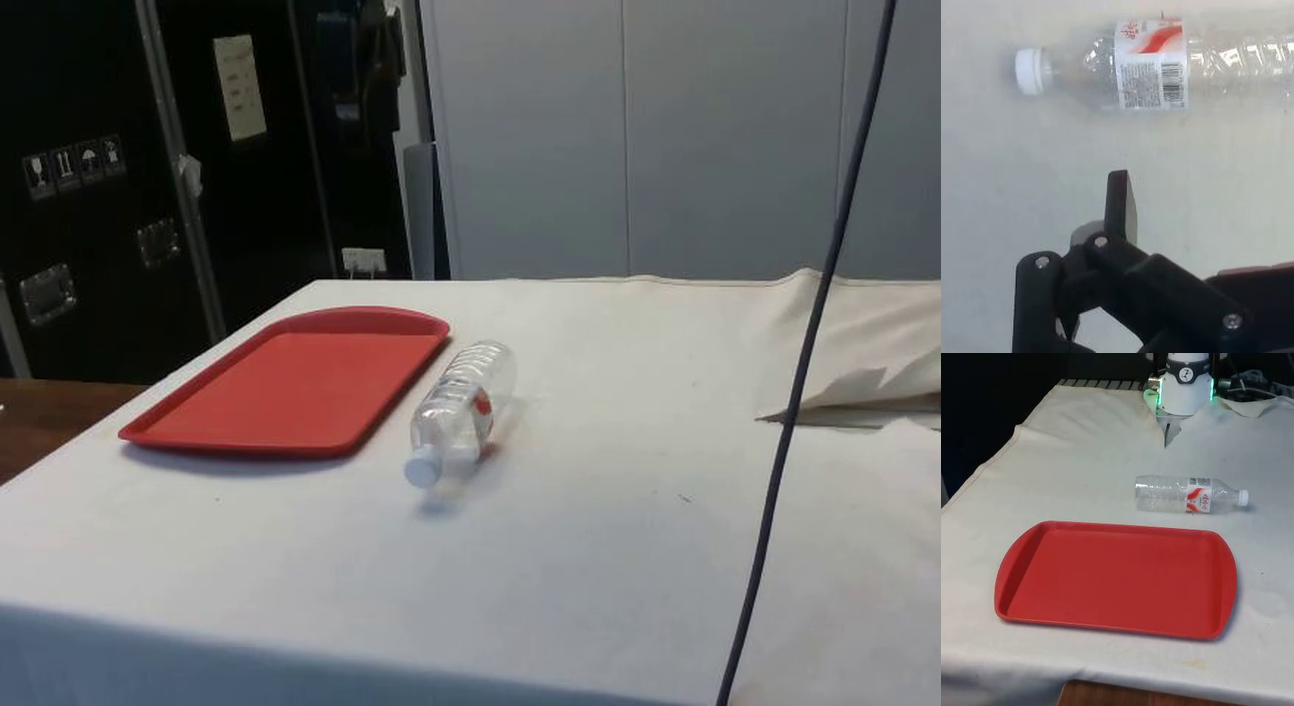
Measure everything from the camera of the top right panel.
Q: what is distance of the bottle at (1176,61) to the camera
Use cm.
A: 45.3 cm
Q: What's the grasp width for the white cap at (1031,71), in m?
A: 0.026 m
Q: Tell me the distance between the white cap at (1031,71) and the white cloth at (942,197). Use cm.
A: 17.1 cm
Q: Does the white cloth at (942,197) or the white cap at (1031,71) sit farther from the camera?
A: the white cloth
